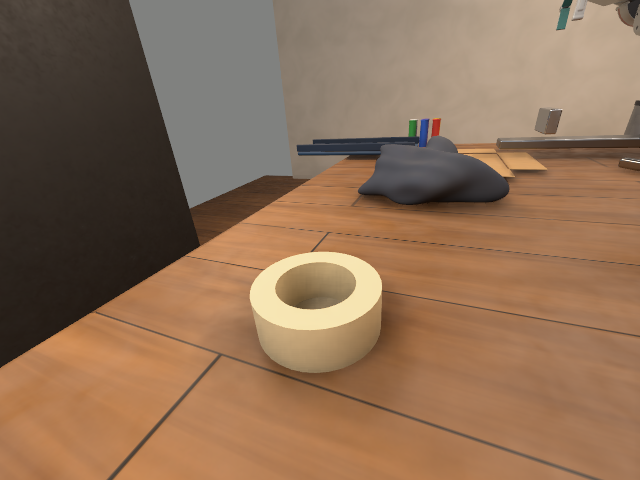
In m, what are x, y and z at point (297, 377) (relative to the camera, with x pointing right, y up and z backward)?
(-0.013, -0.082, -0.166)

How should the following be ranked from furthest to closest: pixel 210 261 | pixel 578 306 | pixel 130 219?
pixel 130 219
pixel 210 261
pixel 578 306

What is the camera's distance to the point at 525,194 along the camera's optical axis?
422 mm

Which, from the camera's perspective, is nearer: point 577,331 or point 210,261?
point 577,331

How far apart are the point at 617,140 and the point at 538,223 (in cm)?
47.8

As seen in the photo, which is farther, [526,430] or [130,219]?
[130,219]

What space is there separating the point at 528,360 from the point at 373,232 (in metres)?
0.20

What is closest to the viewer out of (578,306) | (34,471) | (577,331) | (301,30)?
(34,471)

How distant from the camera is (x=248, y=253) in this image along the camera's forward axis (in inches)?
12.36

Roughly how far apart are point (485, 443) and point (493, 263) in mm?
173

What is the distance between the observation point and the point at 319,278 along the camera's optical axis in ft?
0.74

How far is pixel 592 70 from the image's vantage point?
261.2cm

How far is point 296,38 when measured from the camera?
11.380ft

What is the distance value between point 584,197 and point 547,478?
425mm

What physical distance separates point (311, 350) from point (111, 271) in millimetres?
1921

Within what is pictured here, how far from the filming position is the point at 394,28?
3.05 meters

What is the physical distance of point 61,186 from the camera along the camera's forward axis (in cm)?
138.0

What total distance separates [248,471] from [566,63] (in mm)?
3904

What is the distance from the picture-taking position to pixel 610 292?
213mm

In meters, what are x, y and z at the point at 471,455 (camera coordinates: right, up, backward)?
(0.067, -0.096, -0.124)

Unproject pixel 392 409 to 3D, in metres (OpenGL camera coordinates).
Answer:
(0.038, -0.088, -0.145)

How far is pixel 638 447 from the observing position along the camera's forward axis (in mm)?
122

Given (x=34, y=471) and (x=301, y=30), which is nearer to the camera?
(x=34, y=471)
